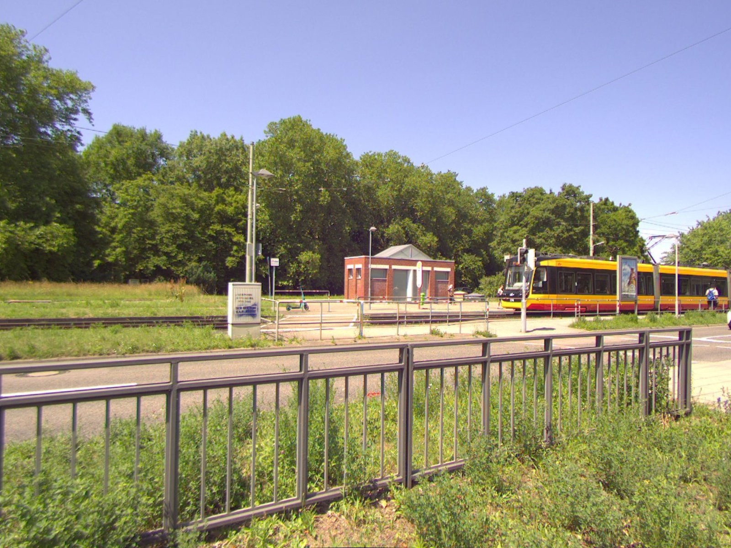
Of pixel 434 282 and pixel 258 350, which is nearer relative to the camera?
pixel 258 350

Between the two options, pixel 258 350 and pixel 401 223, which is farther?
pixel 401 223

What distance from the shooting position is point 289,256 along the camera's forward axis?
5396 centimetres

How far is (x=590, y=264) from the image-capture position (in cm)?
2820

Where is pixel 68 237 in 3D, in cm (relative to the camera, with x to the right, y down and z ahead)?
(-2487, -297, 3751)

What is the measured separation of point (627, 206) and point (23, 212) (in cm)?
8078

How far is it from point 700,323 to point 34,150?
2022 inches

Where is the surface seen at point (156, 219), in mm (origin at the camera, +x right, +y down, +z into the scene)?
(-23118, -5795, 49495)

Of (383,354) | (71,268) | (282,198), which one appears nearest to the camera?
(383,354)

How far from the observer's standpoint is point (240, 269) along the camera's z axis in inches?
2087

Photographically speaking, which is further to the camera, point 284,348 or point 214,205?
point 214,205

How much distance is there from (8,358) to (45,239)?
3419 centimetres

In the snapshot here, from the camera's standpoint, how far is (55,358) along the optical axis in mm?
8587

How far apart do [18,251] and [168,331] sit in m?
33.3

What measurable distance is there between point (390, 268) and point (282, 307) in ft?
41.6

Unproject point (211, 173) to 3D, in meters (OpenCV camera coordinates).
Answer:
(-19.62, -12.25, 57.24)

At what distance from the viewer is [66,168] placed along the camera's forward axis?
43.3 meters

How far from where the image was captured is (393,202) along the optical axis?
68640mm

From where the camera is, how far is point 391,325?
15303 mm

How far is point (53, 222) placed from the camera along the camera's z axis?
3713cm

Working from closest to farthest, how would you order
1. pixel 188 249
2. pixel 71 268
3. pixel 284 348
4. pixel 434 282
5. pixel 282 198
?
pixel 284 348 → pixel 434 282 → pixel 71 268 → pixel 188 249 → pixel 282 198

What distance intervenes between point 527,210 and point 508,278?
36885mm

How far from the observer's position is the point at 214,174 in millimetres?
57456
